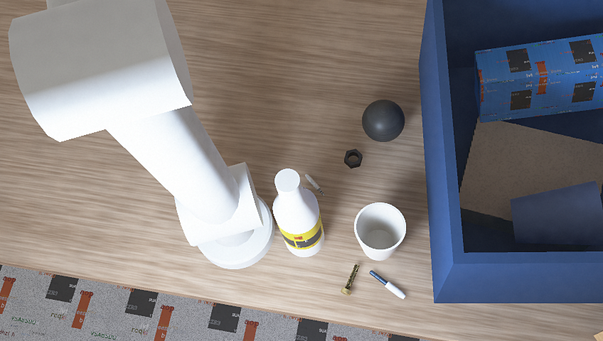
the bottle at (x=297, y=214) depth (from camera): 800 mm.
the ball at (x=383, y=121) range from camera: 952 mm.
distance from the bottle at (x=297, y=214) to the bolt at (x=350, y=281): 173 mm.
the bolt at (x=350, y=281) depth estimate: 915 mm.
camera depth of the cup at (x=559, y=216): 803 mm.
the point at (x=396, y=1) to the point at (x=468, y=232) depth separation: 178 mm.
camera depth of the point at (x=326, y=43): 1091 mm.
